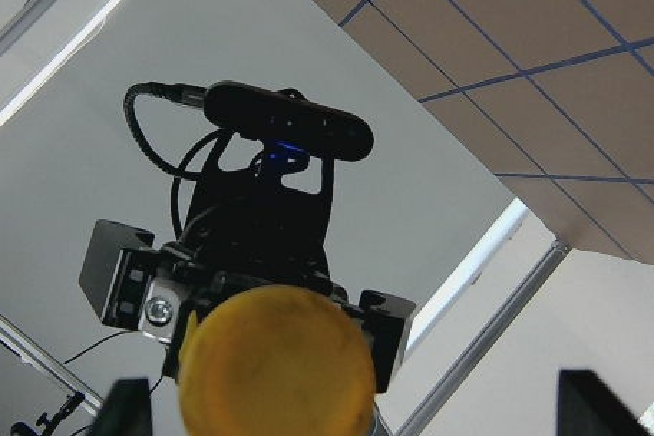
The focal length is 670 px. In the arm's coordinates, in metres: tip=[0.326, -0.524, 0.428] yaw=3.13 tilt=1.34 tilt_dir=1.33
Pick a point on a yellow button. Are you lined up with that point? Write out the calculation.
Yellow button: at (277, 372)
Going straight down, the gripper lands: above the image
Error right in the image ~ -0.017 m
Error up in the image ~ 0.046 m (as if seen from straight overhead; perspective puts the point's pixel below the landing spot)
Image right, in the arm's axes = (cos(yaw), sin(yaw)) = (cos(3.13), sin(3.13)) = (-1.000, 0.012)
Image up, in the arm's axes = (-sin(yaw), cos(yaw)) = (-0.012, -1.000)
Move = error right * image right + error up * image up = -0.017 * (-1.000, 0.012) + 0.046 * (-0.012, -1.000) = (0.016, -0.046) m
Target = tip + move = (0.326, -0.524) + (0.016, -0.046) = (0.342, -0.570) m
Distance to move = sqrt(0.016**2 + (-0.046)**2) = 0.049 m
Lined up (within 0.02 m)? 0.049 >= 0.02, so no
